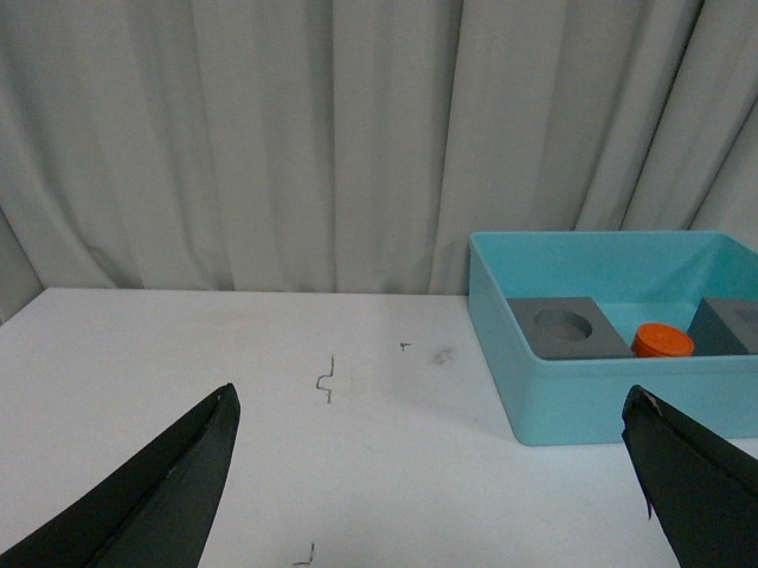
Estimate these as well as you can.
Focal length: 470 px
> Robot, how far forward along the approach axis is the box near (569, 397) from your fingertips in cm? Answer in JSON.
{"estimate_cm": 20.1}
> How much should the hand move in the plane normal to the approach direction to point right at the box near (569, 397) in cm? Answer in JSON. Positive means left and up.
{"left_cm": -14.1, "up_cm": -18.8}
